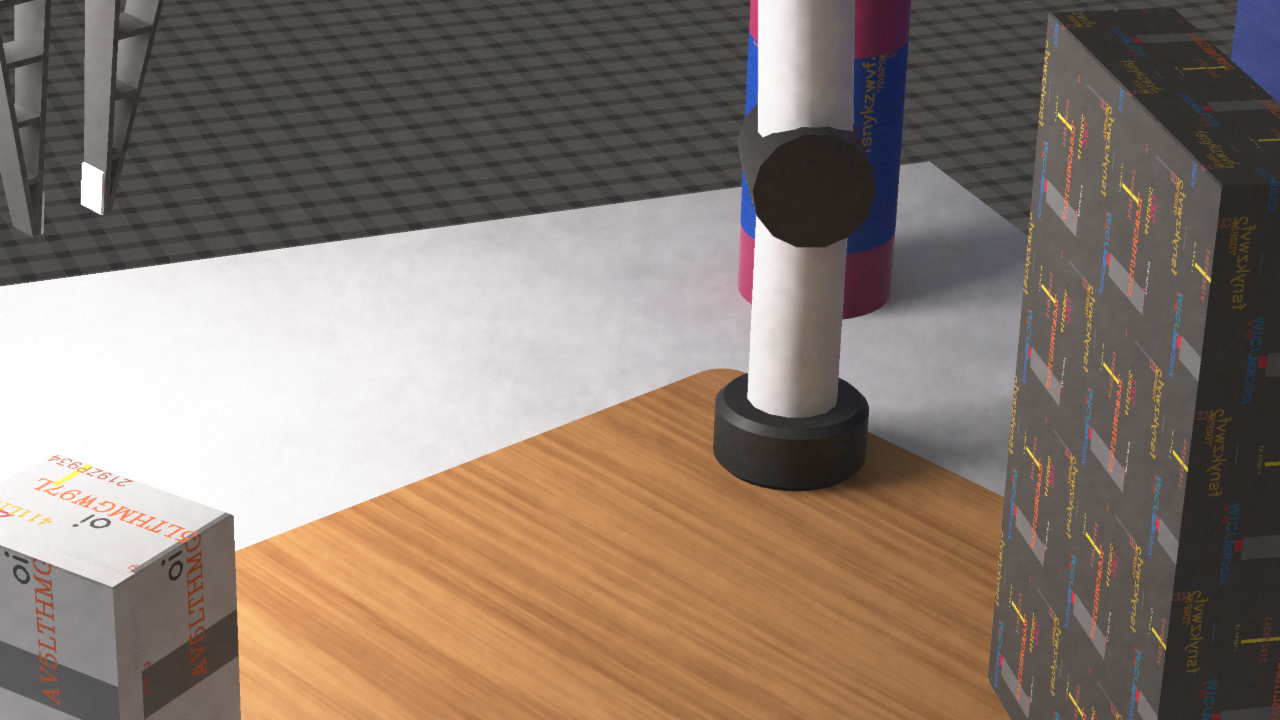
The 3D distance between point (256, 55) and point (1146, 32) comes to 3.28 m.
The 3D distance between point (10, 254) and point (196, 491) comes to 2.29 m.
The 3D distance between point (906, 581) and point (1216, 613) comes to 0.31 m.
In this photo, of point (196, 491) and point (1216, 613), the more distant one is point (196, 491).
